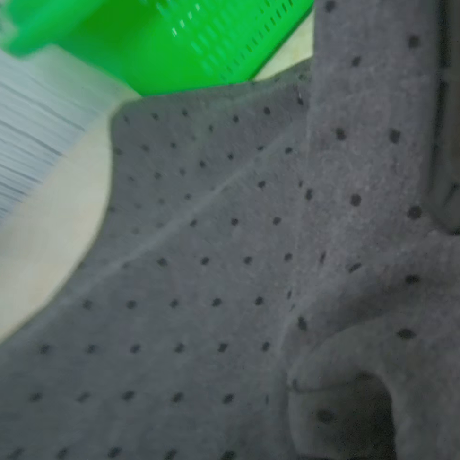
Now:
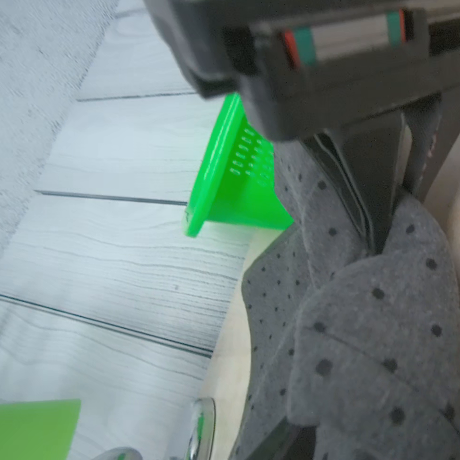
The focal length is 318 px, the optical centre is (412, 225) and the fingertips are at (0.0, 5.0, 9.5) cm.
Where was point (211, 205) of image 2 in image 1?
[76, 25]
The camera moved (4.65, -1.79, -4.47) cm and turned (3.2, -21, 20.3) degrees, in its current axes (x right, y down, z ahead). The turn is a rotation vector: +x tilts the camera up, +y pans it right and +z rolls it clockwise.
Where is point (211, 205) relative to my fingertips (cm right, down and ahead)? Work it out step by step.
Same point in image 1: (76, 25)
Lens distortion: small, but non-square pixels can throw off triangulation
Depth by eye: about 28.1 cm
Right of the camera: about -17.9 cm
Down from the camera: about -1.7 cm
Offset = (right, down, depth) - fingertips = (-17.9, -1.7, 28.1) - (0.0, 5.0, 9.5) = (-17.9, -6.7, 18.6) cm
If I closed now, would that point be between the fingertips? no
